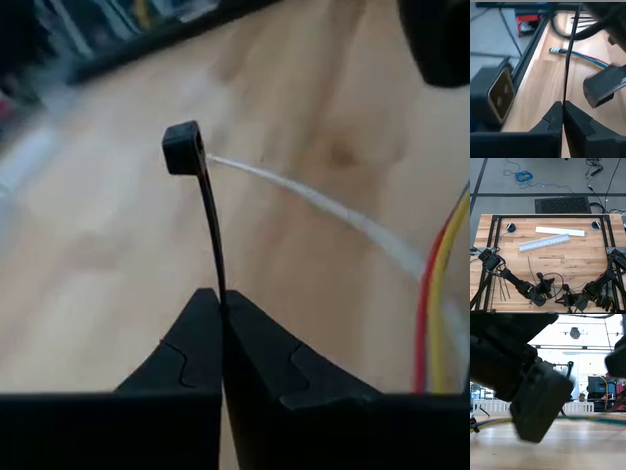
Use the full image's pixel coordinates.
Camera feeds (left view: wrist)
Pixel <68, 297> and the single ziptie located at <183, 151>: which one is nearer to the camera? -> The single ziptie located at <183, 151>
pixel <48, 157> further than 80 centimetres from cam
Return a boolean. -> False
